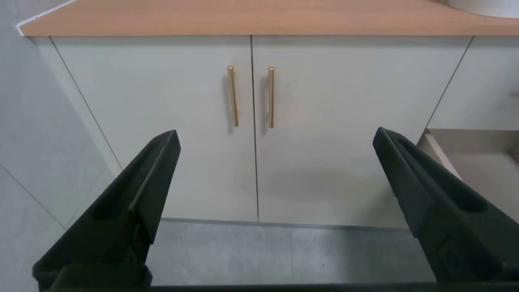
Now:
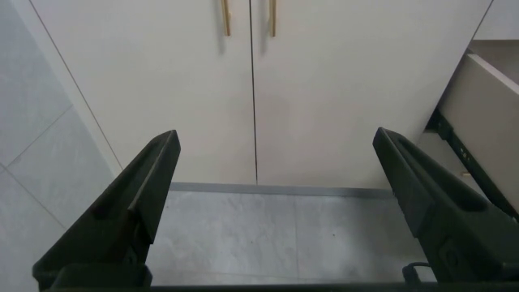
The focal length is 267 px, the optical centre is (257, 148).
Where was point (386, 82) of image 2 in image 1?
[363, 154]
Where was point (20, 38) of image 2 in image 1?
[73, 123]
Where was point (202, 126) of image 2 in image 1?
[213, 180]
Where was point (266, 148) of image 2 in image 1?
[266, 196]
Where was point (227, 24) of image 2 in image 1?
[236, 117]
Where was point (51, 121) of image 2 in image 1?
[92, 181]
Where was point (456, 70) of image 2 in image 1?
[420, 144]
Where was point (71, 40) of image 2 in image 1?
[111, 121]
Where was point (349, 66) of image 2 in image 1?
[332, 143]
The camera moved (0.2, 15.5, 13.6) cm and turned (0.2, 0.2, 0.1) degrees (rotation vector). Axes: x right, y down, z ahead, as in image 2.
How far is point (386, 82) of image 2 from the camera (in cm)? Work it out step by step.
Same point in image 1: (363, 154)
Lens distortion: small
Corrected for the turn = (363, 154) rotated by (-0.2, -0.2, -0.1) degrees = (362, 155)
Shift in y = 155 − 82 = 73 px
Pixels from centre = 155 − 148 = 7 px
Depth = (focal length × move down − pixels from centre × move ahead) ÷ shift = (267 × 15.5 − 7 × 13.6) ÷ 73 = (4138.5 − 95.2) ÷ 73 = 4043.3 ÷ 73 = 55.4 cm
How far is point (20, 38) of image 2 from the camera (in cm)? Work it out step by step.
Same point in image 1: (73, 123)
Lens distortion: small
Corrected for the turn = (73, 123) rotated by (-0.2, -0.2, -0.1) degrees = (72, 124)
Shift in y = 124 − 38 = 86 px
Pixels from centre = 124 − 148 = -24 px
Depth = (focal length × move down − pixels from centre × move ahead) ÷ shift = (267 × 15.5 − (-24) × 13.6) ÷ 86 = (4138.5 − (-326.4)) ÷ 86 = 4464.9 ÷ 86 = 51.9 cm
